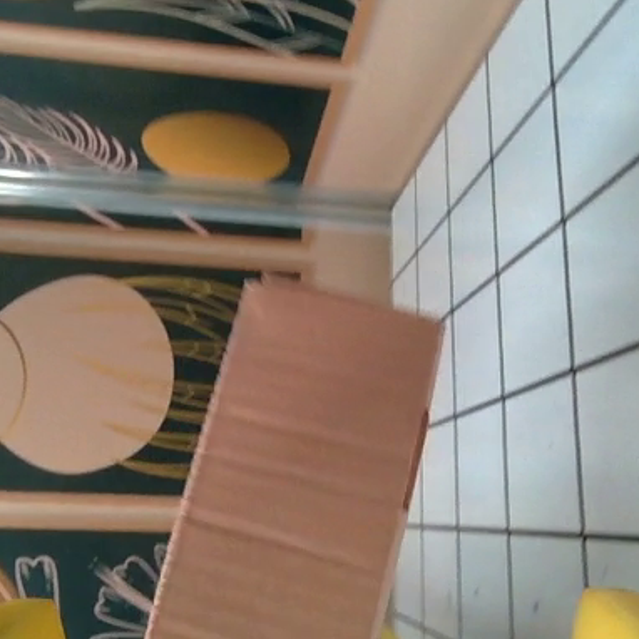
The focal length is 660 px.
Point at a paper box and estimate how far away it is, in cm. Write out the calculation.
Position in the image: (276, 579)
Endpoints: (175, 523), (390, 582)
Size in pixels = √((390 - 175)² + (582 - 523)²) = 223 px
True size ≈ 4.1 cm
Depth = focal length · true size / size in pixels = 660 · 4.1 / 223 = 12.1 cm
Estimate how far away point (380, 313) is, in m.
0.131
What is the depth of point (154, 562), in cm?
81.5
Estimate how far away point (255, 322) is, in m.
0.130
